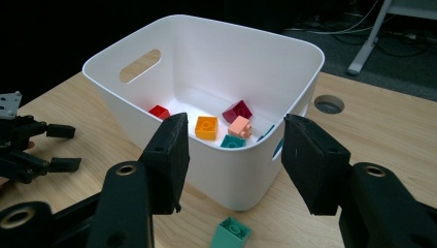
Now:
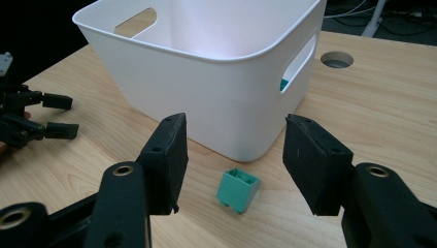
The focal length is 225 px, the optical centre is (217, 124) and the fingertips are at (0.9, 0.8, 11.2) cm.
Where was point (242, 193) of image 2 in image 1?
[234, 247]
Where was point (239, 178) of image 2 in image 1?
[232, 230]
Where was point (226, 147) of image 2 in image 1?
[220, 195]
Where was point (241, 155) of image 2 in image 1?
[235, 204]
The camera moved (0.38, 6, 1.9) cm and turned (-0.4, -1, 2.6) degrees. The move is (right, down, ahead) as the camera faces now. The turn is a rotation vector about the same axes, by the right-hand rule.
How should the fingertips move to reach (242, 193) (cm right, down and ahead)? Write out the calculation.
In image 1: (234, 247)
Lens distortion: small
With the camera's turn undone = (234, 247) rotated by (0.4, 1, -2.6) degrees = (243, 244)
Disparity in y = 244 - 193 = 51 px
Pixels from centre = 244 - 124 = 120 px
Depth = (focal length · move down - pixels from centre · move ahead) / disparity = (225 · 6 - 120 · 1.9) / 51 = (1350 - 228) / 51 = 1122 / 51 = 22.0 cm
Right of the camera = (x - centre x) · depth / focal length = (242 - 217) · 22.0 / 225 = 2.4 cm
Down from the camera = (y - centre y) · depth / focal length = (193 - 124) · 22.0 / 225 = 6.7 cm
Offset = (right, down, depth) - fingertips = (2.4, 6.7, 22.0) - (0.9, 0.8, 11.2) = (1.5, 5.9, 10.8) cm
Would closing now pinch that exact spot? no
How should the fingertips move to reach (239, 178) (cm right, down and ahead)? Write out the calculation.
In image 1: (232, 230)
Lens distortion: small
With the camera's turn undone = (232, 230) rotated by (0.4, 1, -2.6) degrees = (241, 227)
Disparity in y = 227 - 178 = 49 px
Pixels from centre = 227 - 124 = 103 px
Depth = (focal length · move down - pixels from centre · move ahead) / disparity = (225 · 6 - 103 · 1.9) / 49 = (1350 - 195.7) / 49 = 1154.3 / 49 = 23.6 cm
Right of the camera = (x - centre x) · depth / focal length = (239 - 217) · 23.6 / 225 = 2.3 cm
Down from the camera = (y - centre y) · depth / focal length = (178 - 124) · 23.6 / 225 = 5.7 cm
Offset = (right, down, depth) - fingertips = (2.3, 5.7, 23.6) - (0.9, 0.8, 11.2) = (1.4, 4.9, 12.4) cm
Would closing now pinch that exact spot? no
